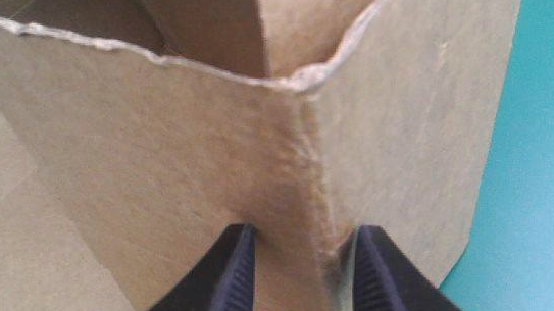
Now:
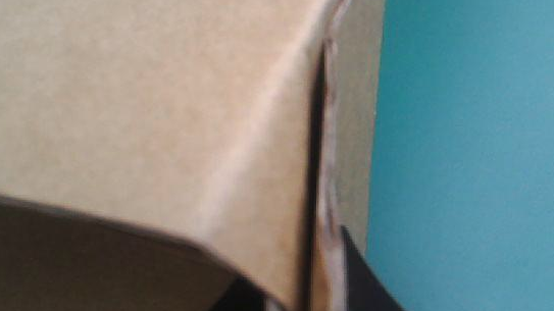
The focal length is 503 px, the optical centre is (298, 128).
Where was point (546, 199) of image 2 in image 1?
out of view
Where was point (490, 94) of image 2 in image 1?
out of view
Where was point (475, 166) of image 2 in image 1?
out of view
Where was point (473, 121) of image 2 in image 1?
out of view
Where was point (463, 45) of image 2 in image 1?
out of view
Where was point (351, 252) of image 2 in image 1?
on the gripper
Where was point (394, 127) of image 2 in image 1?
out of view
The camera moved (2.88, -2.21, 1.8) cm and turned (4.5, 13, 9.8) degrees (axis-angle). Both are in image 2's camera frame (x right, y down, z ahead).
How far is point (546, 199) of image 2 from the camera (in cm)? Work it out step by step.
In image 1: out of view, so can't triangulate
Depth by eye ≈ 25.3 cm
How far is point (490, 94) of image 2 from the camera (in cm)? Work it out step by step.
In image 1: out of view, so can't triangulate
Depth by eye ≈ 29.4 cm
